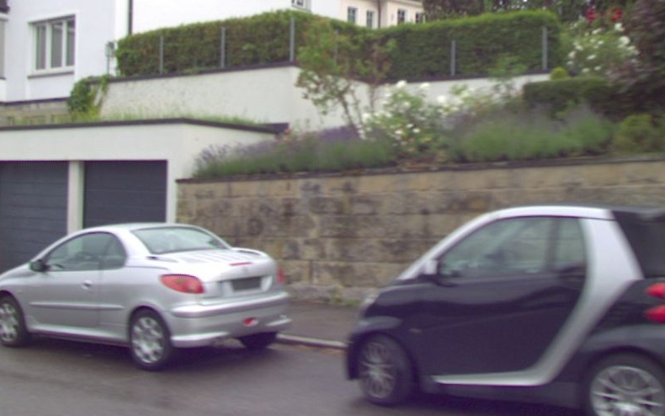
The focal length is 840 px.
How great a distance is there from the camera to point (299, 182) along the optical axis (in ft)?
40.8

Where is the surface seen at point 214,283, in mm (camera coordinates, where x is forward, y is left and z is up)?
(7997, 1131, -697)

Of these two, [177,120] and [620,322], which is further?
[177,120]

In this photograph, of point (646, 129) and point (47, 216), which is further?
point (47, 216)

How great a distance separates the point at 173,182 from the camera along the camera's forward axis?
1421 centimetres

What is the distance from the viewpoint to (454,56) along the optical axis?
18.1 m

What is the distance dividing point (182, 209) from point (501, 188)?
573cm

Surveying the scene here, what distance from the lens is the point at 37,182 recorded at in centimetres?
1721

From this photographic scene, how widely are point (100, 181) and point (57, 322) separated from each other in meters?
7.51

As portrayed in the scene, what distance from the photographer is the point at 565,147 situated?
10.2m

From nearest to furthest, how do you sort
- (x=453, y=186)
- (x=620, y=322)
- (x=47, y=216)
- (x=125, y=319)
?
(x=620, y=322)
(x=125, y=319)
(x=453, y=186)
(x=47, y=216)

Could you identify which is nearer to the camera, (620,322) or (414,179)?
(620,322)

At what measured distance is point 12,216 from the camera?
17.6 meters

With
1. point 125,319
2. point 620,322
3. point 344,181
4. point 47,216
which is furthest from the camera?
point 47,216

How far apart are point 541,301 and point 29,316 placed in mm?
5920

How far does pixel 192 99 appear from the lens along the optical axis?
17992 mm

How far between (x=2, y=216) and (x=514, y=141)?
1185 cm

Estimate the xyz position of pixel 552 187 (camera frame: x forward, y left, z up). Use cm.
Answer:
(1014, -264, 24)

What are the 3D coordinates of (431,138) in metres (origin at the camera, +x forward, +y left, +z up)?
(12.56, -1.47, 1.00)

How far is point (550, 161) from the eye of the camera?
10326 millimetres

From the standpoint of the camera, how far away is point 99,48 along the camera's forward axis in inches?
961

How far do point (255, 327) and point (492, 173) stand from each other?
3946 mm

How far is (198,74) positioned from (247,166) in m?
5.20
